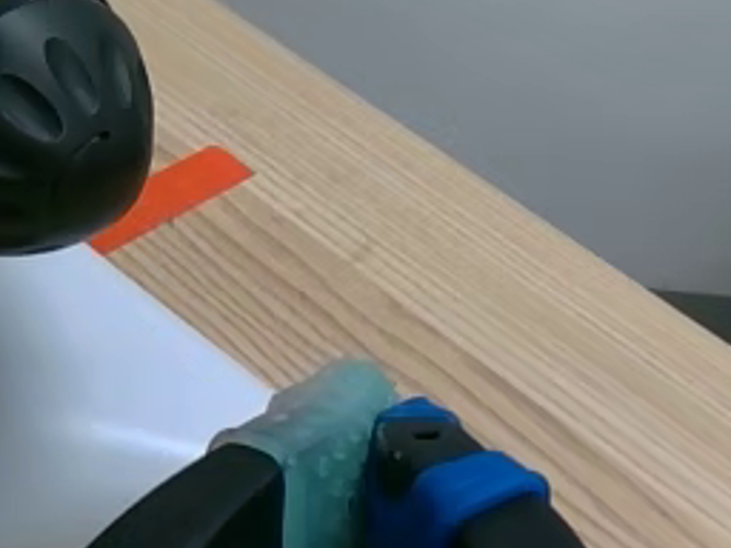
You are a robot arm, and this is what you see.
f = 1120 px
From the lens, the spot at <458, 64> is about 112 cm away.
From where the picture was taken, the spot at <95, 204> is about 19 cm away.
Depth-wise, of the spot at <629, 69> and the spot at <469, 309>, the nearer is the spot at <469, 309>.
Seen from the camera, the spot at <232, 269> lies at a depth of 37 cm.
